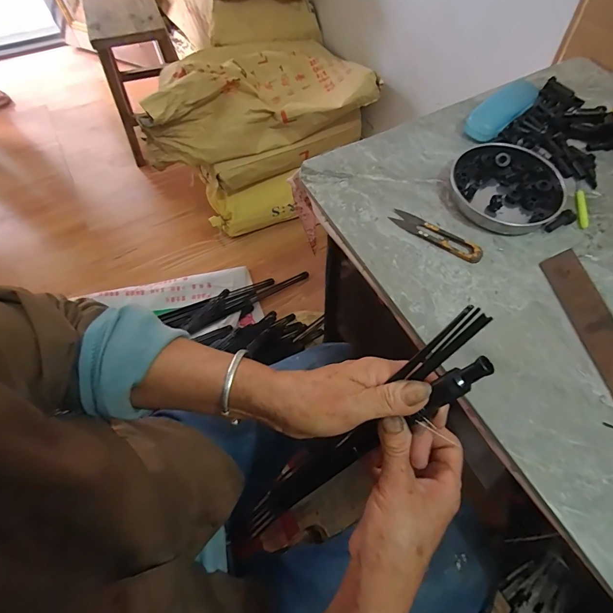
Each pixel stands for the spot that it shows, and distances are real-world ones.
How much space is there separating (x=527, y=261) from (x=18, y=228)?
1849 millimetres

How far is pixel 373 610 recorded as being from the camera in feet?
0.821

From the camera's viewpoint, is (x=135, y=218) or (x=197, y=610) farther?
(x=135, y=218)

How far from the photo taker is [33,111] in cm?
198.5

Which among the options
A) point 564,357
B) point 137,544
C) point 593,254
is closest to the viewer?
point 137,544

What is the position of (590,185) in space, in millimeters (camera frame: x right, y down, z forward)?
(391, -168, 470)

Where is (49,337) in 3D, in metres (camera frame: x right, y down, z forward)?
(-0.187, 0.020, 0.290)

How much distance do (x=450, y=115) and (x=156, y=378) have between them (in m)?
0.556

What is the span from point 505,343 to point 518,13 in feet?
4.550

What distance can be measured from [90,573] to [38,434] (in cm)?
8.2

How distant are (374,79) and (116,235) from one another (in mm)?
1108

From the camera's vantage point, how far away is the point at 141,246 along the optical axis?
148.0 cm

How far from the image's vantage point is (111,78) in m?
1.333

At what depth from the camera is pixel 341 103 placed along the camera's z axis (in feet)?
3.650

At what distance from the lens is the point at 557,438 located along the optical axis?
0.338 metres

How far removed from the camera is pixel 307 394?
27.9cm

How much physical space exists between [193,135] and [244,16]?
1.862ft

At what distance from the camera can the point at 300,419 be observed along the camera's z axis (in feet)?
0.921

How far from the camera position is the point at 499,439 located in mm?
340

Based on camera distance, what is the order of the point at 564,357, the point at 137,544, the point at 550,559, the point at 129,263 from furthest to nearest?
the point at 129,263 → the point at 550,559 → the point at 564,357 → the point at 137,544

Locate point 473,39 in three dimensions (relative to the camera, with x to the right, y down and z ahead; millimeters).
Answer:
(614, -981, 1234)

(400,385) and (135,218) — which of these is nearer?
(400,385)

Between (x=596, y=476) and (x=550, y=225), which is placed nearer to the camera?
(x=596, y=476)
